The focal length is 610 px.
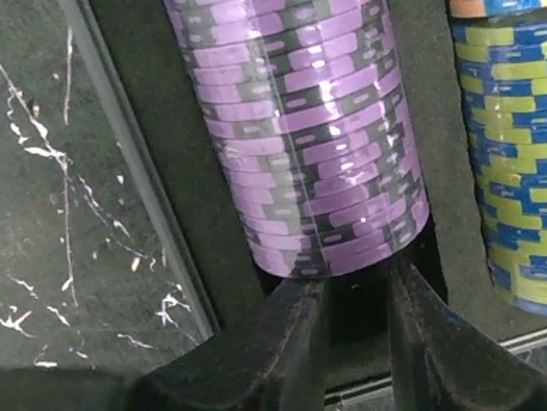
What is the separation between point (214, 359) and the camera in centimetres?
8.5

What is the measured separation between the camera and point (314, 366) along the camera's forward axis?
11.9 centimetres

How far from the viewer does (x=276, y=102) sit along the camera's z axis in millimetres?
103

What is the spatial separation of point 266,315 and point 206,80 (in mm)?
42

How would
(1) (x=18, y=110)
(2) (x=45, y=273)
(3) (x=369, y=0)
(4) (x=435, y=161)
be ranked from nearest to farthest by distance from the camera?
(3) (x=369, y=0) < (4) (x=435, y=161) < (1) (x=18, y=110) < (2) (x=45, y=273)

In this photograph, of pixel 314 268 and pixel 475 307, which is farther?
pixel 475 307

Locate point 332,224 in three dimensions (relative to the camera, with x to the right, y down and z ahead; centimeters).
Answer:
(1.1, 0.3, 11.1)

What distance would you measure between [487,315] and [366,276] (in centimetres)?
3.8

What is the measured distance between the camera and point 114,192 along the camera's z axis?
18.3 centimetres

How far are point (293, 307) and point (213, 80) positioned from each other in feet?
0.136

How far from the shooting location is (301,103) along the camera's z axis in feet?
0.335

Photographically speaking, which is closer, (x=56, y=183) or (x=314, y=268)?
(x=314, y=268)

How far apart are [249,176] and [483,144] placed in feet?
0.157

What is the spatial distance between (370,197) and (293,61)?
29 mm

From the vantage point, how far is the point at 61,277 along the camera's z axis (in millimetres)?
194

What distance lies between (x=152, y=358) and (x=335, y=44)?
0.463 feet

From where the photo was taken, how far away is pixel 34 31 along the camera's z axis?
0.164 metres

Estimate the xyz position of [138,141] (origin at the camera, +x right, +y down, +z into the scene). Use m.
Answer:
(-0.025, -0.012, 0.122)

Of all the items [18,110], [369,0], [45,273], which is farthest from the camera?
[45,273]

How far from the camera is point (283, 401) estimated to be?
7.7 centimetres

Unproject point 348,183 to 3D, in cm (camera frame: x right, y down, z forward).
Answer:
(1.4, -0.4, 10.8)

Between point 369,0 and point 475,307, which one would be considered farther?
point 475,307

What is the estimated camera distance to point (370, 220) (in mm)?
112
